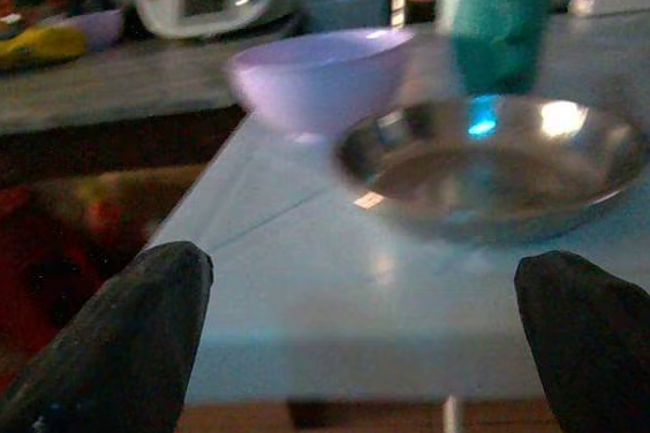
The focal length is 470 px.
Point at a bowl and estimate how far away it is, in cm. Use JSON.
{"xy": [491, 168], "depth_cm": 27.7}
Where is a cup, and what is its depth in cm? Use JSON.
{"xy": [491, 17], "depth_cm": 32.0}
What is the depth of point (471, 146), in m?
0.300
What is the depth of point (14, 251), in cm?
91.3
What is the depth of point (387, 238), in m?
0.233
